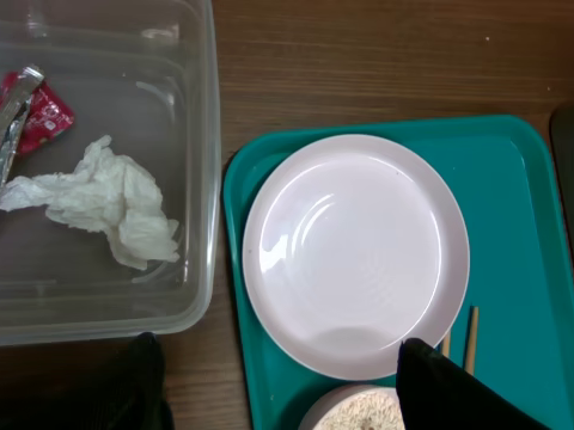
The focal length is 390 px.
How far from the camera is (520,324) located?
35.1 cm

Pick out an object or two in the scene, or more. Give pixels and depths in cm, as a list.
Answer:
- white tissue [107, 209]: 24.0 cm
- tub [205, 179]: 19.4 cm
- plate [353, 250]: 31.2 cm

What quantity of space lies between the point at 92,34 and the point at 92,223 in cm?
14.5

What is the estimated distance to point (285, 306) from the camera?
0.292 meters

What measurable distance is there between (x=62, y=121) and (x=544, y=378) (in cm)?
44.8

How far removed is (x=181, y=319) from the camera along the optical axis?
0.181m

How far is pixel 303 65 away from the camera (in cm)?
32.5

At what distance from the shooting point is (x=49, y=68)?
10.81 inches

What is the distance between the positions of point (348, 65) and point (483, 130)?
139mm

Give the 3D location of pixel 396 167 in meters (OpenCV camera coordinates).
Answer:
(0.089, -0.039, 0.319)

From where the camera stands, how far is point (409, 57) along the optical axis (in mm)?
352

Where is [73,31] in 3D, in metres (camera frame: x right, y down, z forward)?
(-0.155, -0.133, 0.278)

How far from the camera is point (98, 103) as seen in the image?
28.1 centimetres

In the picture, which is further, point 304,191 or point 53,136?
point 304,191

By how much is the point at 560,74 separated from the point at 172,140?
1.282 ft

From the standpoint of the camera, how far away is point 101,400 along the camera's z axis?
6.4 cm

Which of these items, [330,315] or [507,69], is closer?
[330,315]

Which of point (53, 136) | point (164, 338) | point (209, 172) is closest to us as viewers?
point (209, 172)
